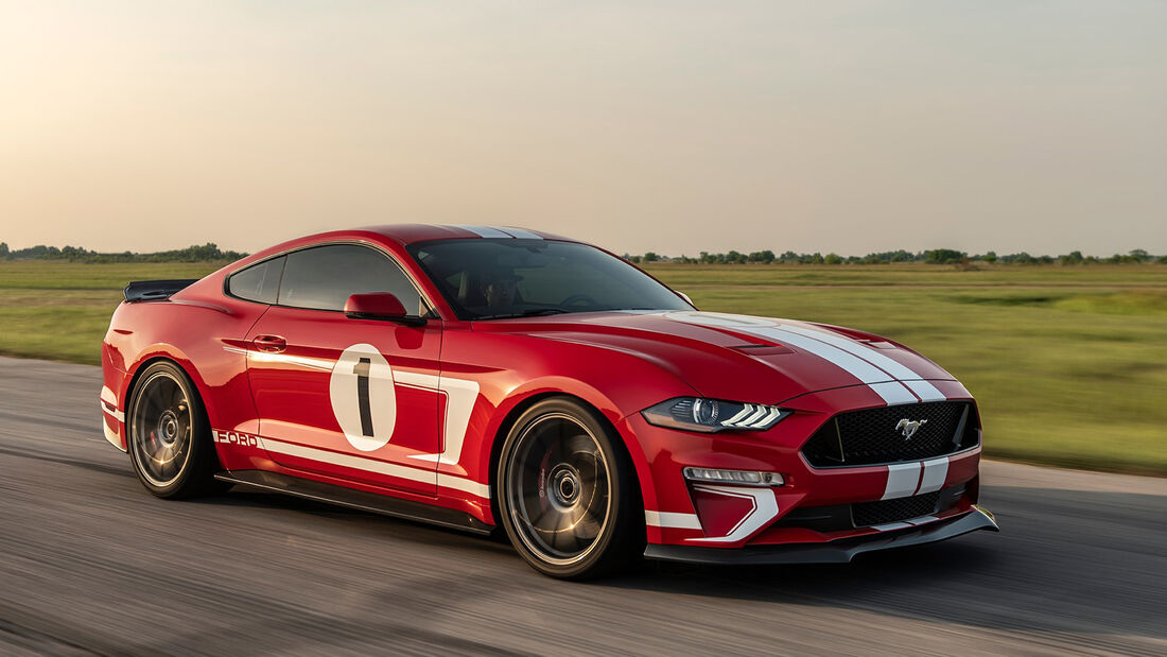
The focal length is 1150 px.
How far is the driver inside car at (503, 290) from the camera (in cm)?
519.5
